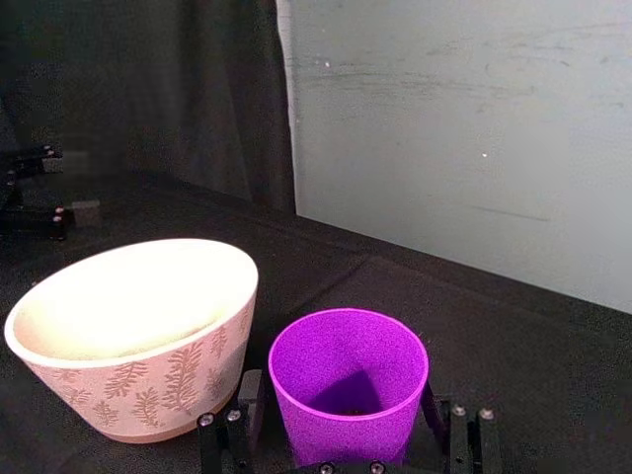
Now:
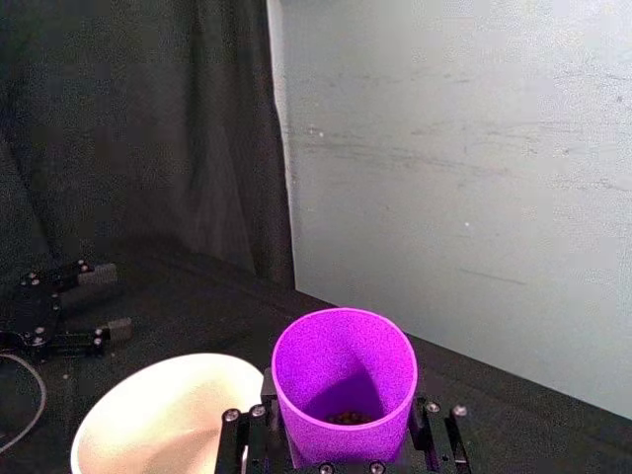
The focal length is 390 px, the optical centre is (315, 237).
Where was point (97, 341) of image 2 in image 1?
[56, 218]
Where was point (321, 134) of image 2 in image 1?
[327, 64]
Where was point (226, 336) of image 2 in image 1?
hidden
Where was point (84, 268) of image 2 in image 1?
[50, 152]
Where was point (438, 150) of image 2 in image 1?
[456, 72]
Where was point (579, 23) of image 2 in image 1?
out of view
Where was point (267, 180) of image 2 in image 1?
[268, 116]
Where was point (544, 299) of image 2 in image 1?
[568, 237]
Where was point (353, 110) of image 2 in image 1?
[362, 32]
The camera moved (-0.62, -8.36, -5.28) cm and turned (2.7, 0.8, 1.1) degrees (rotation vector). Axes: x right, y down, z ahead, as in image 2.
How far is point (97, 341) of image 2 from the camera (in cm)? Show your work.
In image 1: (56, 218)
Lens distortion: small
Without the rotation = (56, 218) rotated by (-2.7, -0.8, -1.1) degrees = (48, 241)
Parallax in y = 241 − 341 = -100 px
Pixels from centre = 241 − 237 = 4 px
Depth = (focal length × move down − pixels from centre × move ahead) ÷ parallax = (390 × (-8.36) − 4 × (-5.28)) ÷ (-100) = (-3260.4 − (-21.12)) ÷ (-100) = -3239.28 ÷ (-100) = 32.4 cm
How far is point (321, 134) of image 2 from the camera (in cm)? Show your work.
In image 1: (327, 64)
Lens distortion: small
Without the rotation = (327, 64) rotated by (-2.7, -0.8, -1.1) degrees = (318, 85)
Parallax in y = 85 − 134 = -49 px
Pixels from centre = 85 − 237 = -152 px
Depth = (focal length × move down − pixels from centre × move ahead) ÷ parallax = (390 × (-8.36) − (-152) × (-5.28)) ÷ (-49) = (-3260.4 − 802.56) ÷ (-49) = -4062.96 ÷ (-49) = 82.9 cm
